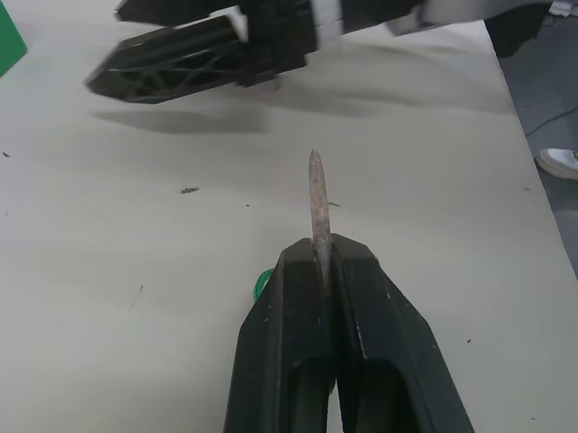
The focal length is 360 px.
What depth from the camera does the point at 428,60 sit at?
0.227 m

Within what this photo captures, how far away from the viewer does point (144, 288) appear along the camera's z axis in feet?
0.402

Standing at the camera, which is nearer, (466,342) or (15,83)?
(466,342)

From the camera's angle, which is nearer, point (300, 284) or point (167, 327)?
point (300, 284)

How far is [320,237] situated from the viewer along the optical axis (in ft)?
0.284

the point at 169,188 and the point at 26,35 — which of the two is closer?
the point at 169,188

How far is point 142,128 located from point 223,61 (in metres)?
0.049

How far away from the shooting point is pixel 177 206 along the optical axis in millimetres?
145

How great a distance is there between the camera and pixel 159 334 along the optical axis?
114 millimetres

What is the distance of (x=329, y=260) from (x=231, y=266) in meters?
0.057

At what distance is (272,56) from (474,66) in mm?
148

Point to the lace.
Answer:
[315, 193]

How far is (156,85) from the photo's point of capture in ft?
0.527

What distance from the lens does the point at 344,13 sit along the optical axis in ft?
0.519

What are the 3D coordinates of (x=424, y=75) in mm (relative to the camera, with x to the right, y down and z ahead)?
(82, -85, 215)

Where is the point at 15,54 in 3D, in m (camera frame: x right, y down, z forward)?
(-0.145, -0.086, 0.189)

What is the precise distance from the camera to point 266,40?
0.153m

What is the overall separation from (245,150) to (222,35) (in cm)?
4.8
